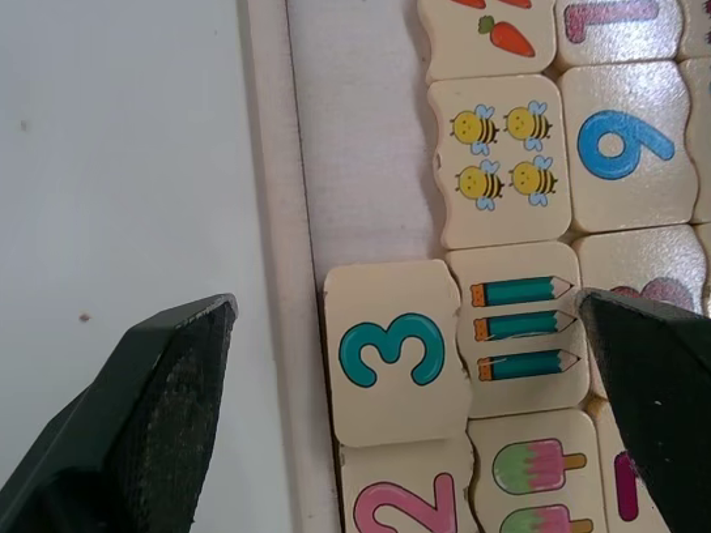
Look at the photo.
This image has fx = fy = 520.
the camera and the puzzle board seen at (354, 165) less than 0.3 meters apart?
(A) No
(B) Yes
B
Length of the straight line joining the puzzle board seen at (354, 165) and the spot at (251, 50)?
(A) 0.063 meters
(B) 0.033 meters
B
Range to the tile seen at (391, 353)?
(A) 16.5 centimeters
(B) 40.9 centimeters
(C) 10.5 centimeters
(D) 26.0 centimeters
C
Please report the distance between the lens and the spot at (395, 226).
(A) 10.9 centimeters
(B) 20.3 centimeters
A
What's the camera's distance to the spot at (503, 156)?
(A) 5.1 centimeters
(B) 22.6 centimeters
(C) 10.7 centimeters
C
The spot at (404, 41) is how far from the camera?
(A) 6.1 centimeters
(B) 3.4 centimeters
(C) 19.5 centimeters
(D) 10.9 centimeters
D
